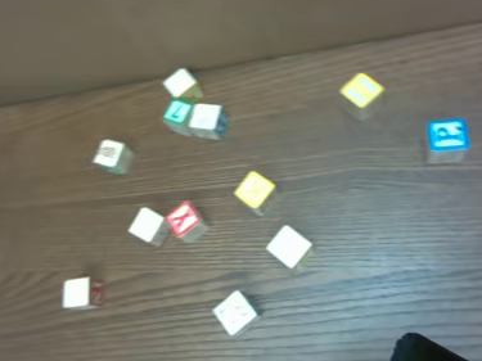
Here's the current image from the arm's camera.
To make the letter cube at (188, 226)'s bounding box enclose the numbered cube at (449, 135) as well, do you extend it on the left or right side?
A) left B) right
-> B
Suppose a robot drags the numbered cube at (449, 135) a little to the left. Relative to the image, is that toward the centre or away from the centre?
A) toward the centre B) away from the centre
-> A
Working up from the photo's lower edge, would the numbered cube at (449, 135) be met later than the letter cube at (188, 226)?
A) no B) yes
-> B
